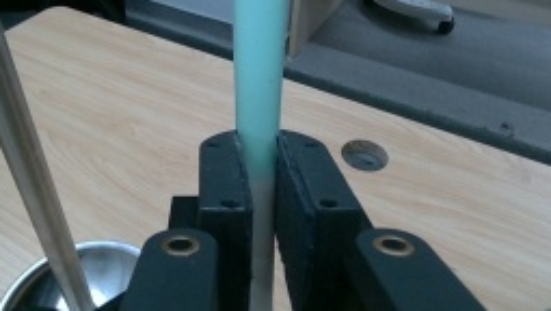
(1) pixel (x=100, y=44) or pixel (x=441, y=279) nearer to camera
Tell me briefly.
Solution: Pixel (x=441, y=279), by the look of it.
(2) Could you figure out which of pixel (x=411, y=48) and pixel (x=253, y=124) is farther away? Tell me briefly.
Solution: Probably pixel (x=411, y=48).
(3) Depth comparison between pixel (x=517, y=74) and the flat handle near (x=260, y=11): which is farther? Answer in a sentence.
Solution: My answer is pixel (x=517, y=74).
